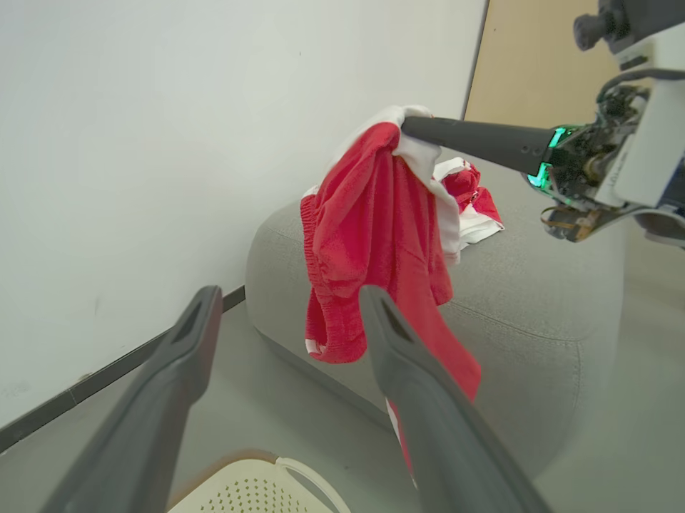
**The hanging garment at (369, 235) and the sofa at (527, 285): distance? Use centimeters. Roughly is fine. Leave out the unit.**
31

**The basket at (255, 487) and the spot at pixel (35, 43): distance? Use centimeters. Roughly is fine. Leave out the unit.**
64

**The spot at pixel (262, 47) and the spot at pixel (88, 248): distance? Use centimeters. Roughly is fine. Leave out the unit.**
52

